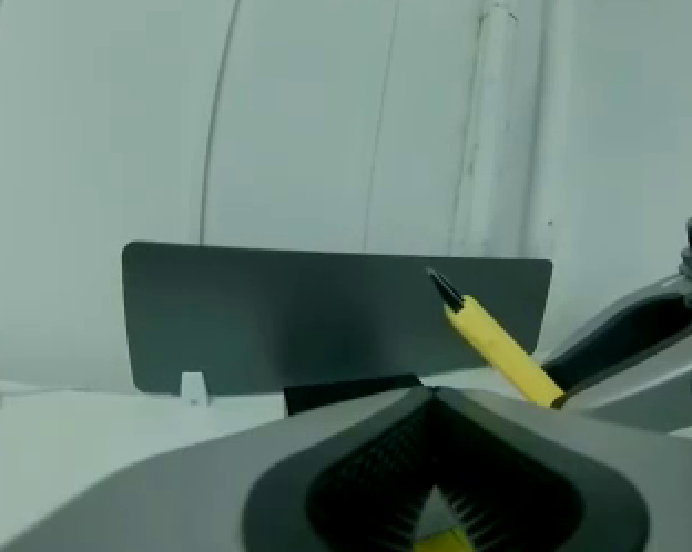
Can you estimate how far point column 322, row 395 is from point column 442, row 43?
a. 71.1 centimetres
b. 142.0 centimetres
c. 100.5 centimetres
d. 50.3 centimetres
a.

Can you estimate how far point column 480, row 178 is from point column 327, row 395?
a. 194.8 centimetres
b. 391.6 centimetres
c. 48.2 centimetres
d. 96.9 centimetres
c.

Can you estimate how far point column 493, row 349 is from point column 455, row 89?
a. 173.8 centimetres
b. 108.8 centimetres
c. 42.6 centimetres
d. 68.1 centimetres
d.

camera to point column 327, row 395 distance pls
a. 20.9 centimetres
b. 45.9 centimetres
b.

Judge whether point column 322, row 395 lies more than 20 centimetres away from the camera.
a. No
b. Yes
b.

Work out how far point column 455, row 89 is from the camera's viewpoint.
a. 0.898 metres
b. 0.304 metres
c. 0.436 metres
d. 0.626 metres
d.

